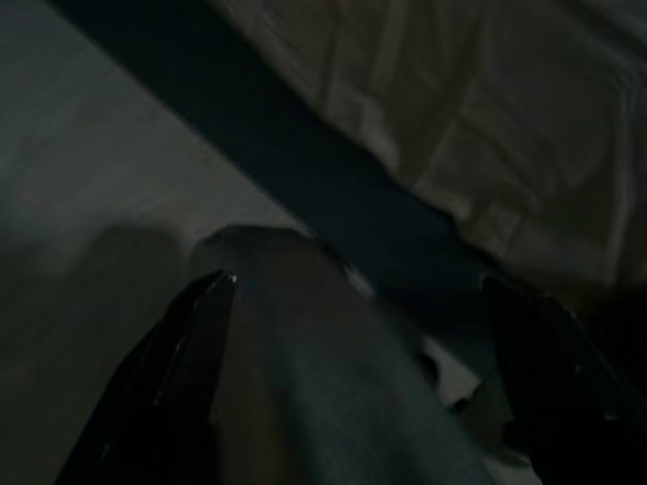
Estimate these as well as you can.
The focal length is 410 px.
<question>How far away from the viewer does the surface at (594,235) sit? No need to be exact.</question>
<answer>About 315 millimeters.</answer>
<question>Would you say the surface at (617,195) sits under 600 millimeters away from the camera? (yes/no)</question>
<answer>Yes.</answer>
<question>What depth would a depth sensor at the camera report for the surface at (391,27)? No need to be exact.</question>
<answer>About 272 millimeters.</answer>
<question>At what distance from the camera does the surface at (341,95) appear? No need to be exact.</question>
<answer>About 342 millimeters.</answer>
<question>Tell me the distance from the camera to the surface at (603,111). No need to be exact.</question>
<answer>About 244 millimeters.</answer>
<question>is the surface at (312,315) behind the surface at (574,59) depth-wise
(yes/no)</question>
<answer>No.</answer>
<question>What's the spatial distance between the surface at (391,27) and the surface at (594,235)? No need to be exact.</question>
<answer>About 218 millimeters.</answer>
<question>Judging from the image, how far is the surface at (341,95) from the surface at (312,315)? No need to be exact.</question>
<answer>About 251 millimeters.</answer>
